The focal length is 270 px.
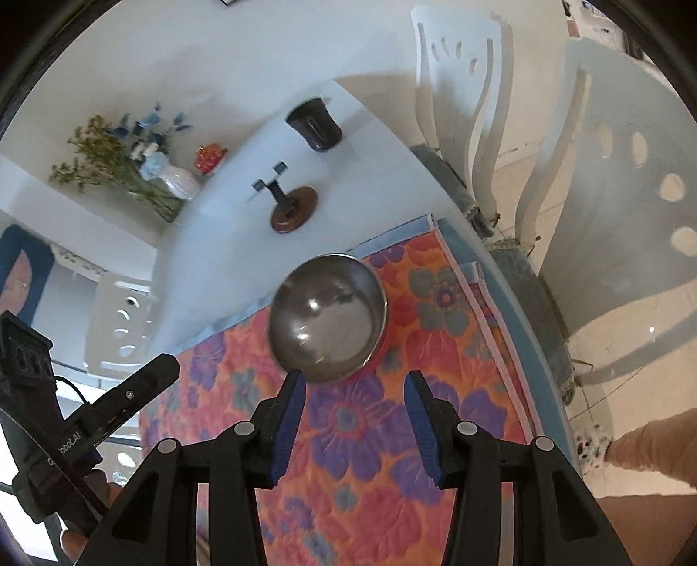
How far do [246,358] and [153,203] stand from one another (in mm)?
753

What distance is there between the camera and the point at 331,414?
25.3cm

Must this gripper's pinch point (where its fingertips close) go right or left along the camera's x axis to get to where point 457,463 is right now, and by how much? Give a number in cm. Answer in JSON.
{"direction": "right", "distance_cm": 2.9}

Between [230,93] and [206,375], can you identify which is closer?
[206,375]

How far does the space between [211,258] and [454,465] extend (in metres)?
0.548

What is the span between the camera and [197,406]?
0.357 metres

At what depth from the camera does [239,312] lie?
377 millimetres

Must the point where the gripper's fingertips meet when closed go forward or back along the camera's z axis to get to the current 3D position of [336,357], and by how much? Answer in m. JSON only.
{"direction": "forward", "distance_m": 0.113}

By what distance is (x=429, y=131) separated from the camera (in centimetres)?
65.8

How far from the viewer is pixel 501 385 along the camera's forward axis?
0.188 metres

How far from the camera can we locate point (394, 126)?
75.8cm

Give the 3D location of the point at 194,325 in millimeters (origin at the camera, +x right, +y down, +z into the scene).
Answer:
(-287, 30, 437)

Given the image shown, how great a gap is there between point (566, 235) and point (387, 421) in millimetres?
413

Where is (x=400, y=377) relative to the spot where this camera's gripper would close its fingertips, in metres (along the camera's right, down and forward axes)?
(0.044, 0.025, 0.104)

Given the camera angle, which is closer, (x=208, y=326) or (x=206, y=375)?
(x=206, y=375)

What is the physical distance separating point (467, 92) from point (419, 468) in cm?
64.2

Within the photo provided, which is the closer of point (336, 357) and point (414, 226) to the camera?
point (336, 357)

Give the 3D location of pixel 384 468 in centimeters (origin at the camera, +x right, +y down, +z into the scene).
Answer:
(3.1, 14.4, 21.1)

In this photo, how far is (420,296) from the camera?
0.249 meters

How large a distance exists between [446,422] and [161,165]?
88.0 cm

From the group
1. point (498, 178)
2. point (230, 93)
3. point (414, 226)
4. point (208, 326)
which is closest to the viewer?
point (414, 226)

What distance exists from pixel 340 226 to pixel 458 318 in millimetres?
200

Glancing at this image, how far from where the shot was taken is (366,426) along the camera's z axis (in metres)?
0.232

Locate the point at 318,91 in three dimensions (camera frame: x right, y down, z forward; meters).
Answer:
(-0.092, -0.631, 0.585)

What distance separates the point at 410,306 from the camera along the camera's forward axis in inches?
9.85

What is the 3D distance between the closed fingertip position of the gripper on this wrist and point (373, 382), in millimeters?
121

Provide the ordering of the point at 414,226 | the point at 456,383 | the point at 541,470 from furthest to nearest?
the point at 414,226
the point at 456,383
the point at 541,470
